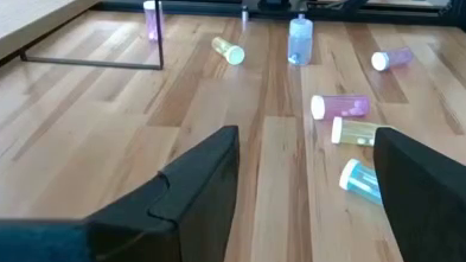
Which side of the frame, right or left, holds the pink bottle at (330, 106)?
Right

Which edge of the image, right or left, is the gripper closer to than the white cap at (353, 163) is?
Left

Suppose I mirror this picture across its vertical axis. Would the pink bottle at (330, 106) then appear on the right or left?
Left

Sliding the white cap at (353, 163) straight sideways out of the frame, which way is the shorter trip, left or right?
Right

